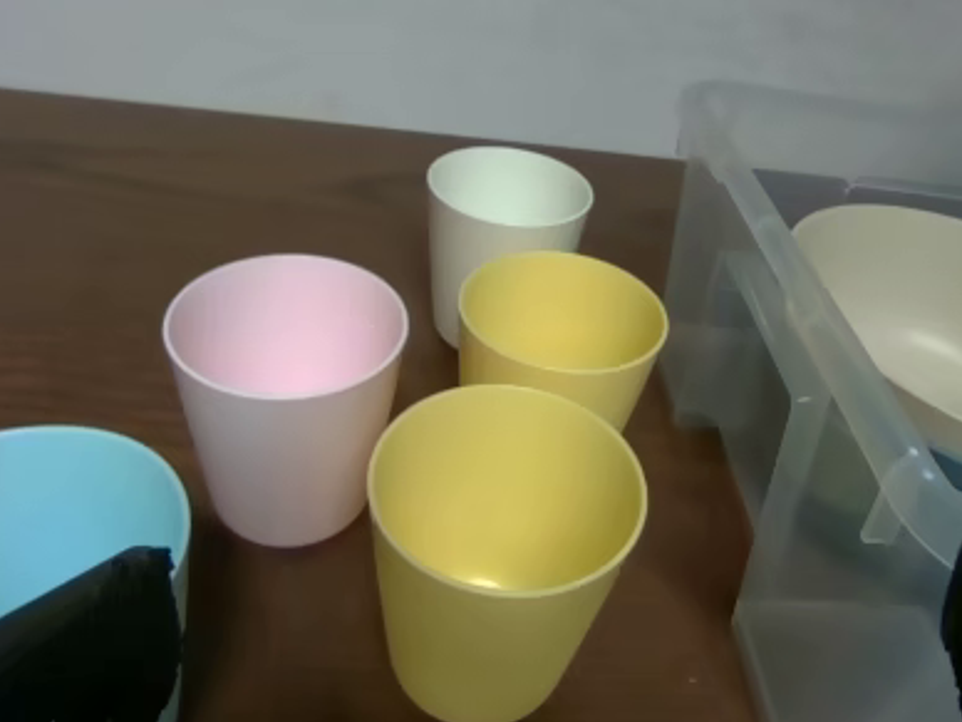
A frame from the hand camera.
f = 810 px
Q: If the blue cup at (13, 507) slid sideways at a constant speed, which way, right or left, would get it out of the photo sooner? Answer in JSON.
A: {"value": "left"}
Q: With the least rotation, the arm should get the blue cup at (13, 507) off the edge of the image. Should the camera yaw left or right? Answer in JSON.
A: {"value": "right"}
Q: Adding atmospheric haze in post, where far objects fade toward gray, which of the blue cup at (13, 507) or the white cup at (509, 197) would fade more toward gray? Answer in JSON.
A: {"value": "the white cup"}
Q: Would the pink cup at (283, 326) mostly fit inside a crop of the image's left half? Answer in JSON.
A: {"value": "yes"}
